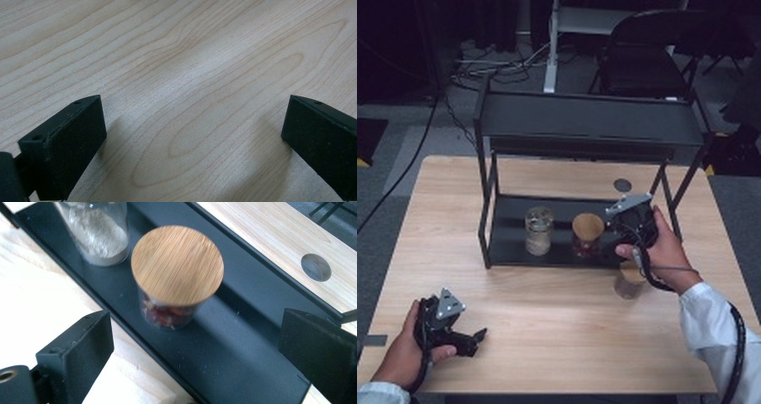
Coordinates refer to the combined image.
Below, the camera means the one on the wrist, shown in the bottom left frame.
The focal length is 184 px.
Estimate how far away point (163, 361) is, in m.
0.187
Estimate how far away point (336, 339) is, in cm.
6.2
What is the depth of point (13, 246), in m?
0.224
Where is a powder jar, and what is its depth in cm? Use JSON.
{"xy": [97, 231], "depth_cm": 16.6}
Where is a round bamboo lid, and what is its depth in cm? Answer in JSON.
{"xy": [177, 264], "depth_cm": 13.3}
